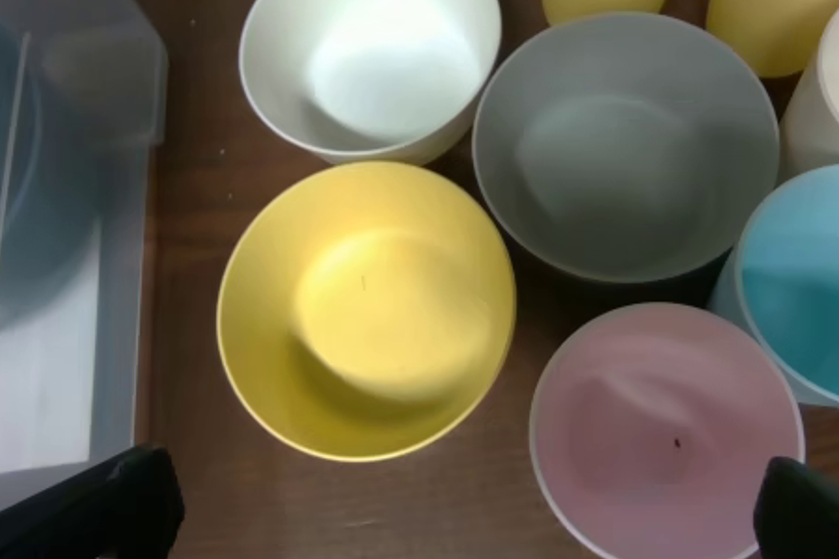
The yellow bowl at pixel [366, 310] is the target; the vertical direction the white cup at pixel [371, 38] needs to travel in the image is down.
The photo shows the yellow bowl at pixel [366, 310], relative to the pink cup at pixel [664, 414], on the left.
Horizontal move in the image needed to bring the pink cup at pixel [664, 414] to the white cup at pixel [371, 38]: left.
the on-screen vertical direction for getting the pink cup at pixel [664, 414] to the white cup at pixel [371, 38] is up
